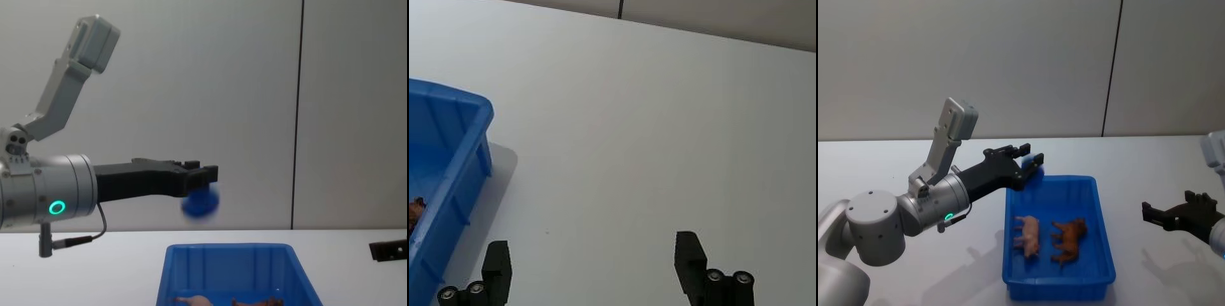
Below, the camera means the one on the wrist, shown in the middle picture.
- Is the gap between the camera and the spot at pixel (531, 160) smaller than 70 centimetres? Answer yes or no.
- yes
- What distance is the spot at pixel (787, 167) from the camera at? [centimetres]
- approx. 36.7 centimetres
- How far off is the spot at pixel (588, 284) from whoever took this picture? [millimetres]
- approx. 289 millimetres
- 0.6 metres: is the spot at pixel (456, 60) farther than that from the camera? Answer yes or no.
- no
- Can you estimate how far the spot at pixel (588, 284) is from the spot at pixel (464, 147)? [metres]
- approx. 0.132 metres
